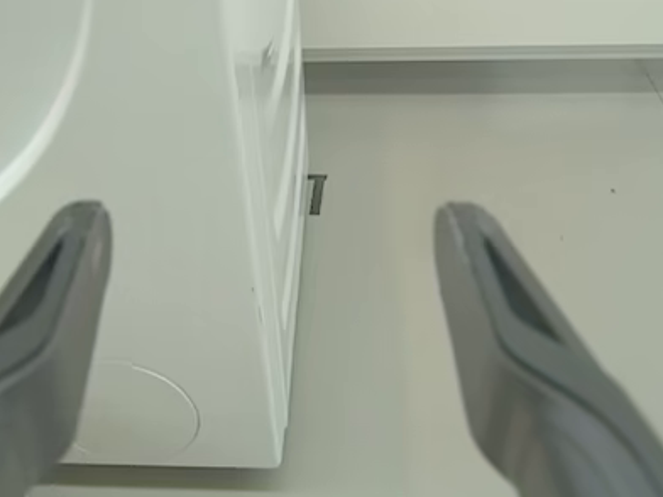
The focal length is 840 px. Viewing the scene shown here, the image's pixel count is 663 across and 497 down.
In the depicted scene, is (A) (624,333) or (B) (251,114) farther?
(A) (624,333)

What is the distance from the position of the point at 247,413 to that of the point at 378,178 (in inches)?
17.72

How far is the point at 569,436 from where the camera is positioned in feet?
0.27

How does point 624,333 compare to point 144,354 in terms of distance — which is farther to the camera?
point 624,333

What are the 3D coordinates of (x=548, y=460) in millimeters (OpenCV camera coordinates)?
(21, 20, 83)

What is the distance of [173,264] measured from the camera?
0.49m

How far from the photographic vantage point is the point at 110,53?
408mm

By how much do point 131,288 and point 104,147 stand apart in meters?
0.10

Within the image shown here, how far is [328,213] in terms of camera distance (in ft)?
2.96

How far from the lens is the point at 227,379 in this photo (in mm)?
545

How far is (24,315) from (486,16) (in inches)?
38.85

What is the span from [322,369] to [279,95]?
254 mm

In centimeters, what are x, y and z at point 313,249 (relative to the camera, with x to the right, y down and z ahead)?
(-2.1, 0.0, 85.1)

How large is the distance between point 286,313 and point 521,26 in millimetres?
564

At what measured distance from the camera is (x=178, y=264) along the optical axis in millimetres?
489

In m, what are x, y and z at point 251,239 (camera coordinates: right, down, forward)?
(-0.048, -0.006, 0.478)

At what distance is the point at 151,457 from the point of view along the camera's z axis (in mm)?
593

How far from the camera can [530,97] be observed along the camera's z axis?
1098mm

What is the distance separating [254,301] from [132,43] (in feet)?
0.58

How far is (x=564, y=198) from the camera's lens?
0.91m
